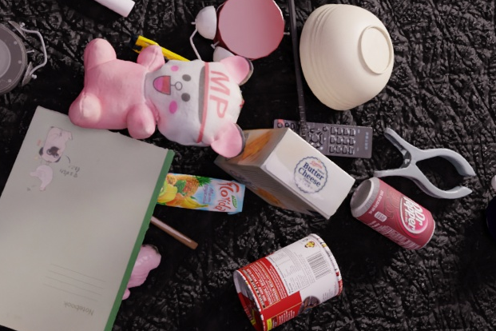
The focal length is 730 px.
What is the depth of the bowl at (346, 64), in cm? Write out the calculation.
Edges: (346, 4), (346, 110)
Actual size across the line of sight ≈ 14.6 cm
Size in the image = 110 - 4 = 106 px
Distance from the camera = focal length × actual size / size in the image = 730 × 14.6 / 106 = 100.5 cm
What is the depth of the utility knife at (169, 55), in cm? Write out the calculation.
Edges: (133, 39), (251, 74)
Actual size across the line of sight ≈ 16.3 cm
Size in the image = √((251 - 133)² + (74 - 39)²) = 123 px
Distance from the camera = focal length × actual size / size in the image = 730 × 16.3 / 123 = 96.7 cm
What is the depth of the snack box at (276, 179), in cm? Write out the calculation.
Edges: (244, 131), (342, 203)
Actual size across the line of sight ≈ 15.0 cm
Size in the image = √((342 - 244)² + (203 - 131)²) = 122 px
Distance from the camera = focal length × actual size / size in the image = 730 × 15.0 / 122 = 89.8 cm
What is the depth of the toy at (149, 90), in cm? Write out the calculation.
Edges: (69, 105), (243, 141)
Actual size across the line of sight ≈ 21.8 cm
Size in the image = √((243 - 69)² + (141 - 105)²) = 178 px
Distance from the camera = focal length × actual size / size in the image = 730 × 21.8 / 178 = 89.4 cm
